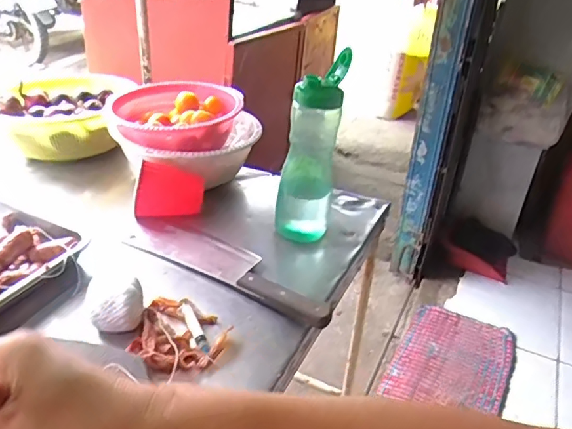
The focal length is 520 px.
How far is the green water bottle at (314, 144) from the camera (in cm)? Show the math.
Edge pixels: (345, 47), (316, 242)
Physical size ≈ 30.3 cm
Size in the image = √((345 − 316)² + (242 − 47)²) = 197 px
Distance = focal length × physical size / size in the image = 520 × 30.3 / 197 = 80.0 cm
